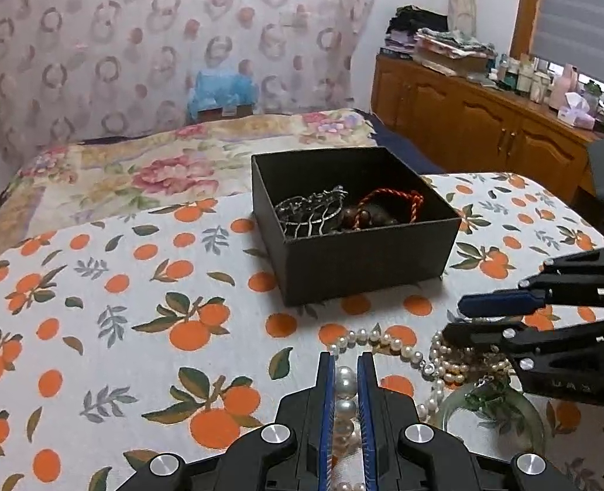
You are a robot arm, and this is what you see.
- How far from the camera would you say the spot at pixel column 254, row 58 is, in metres?
- 1.89 metres.
- How far away does the spot at pixel column 536, row 71 sit from the point where this was shot, in metres?
- About 1.37 metres from the camera.
- Depth ordering question: the spot at pixel column 105, row 43 in front of the spot at pixel column 115, row 370 relative to the camera? Return a boolean.
- False
- Does the spot at pixel column 88, row 57 lie beyond 0.9 metres of the camera? Return a boolean.
- True
- Of the spot at pixel column 549, row 423 and the spot at pixel column 542, row 83, is the latter farther from the camera? Return a boolean.
- True
- So how far is the spot at pixel column 115, row 370 from the spot at pixel column 549, row 423, in metres?
- It comes to 0.28 metres.
